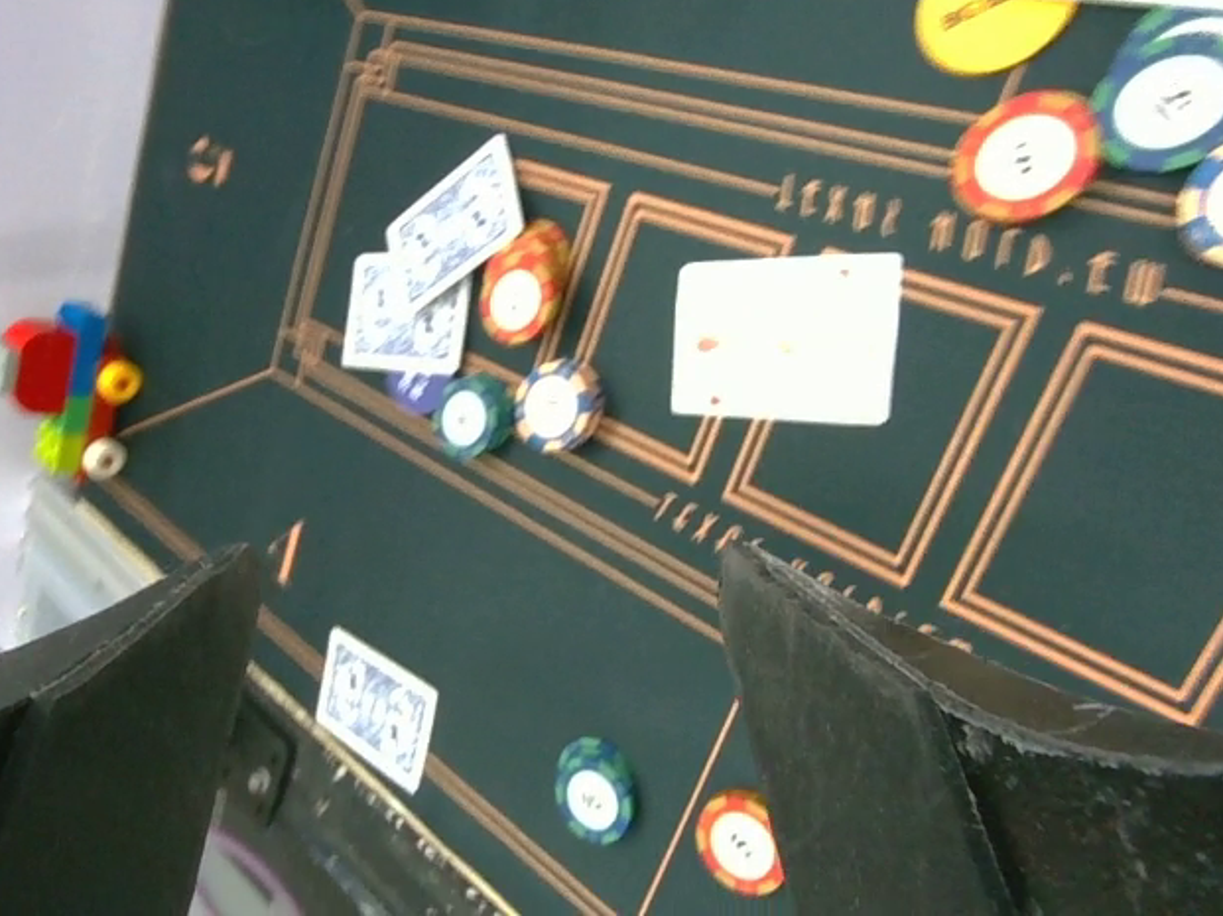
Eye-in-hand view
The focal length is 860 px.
> In standard image pixel coordinates, would the check x(the card at (x=784, y=326)) < x(the yellow button at (x=981, y=30)) pass?
yes
> Which way, right or left, should the view swing so the shot moves off the card at (x=784, y=326) and onto the yellow button at (x=981, y=30)?
right
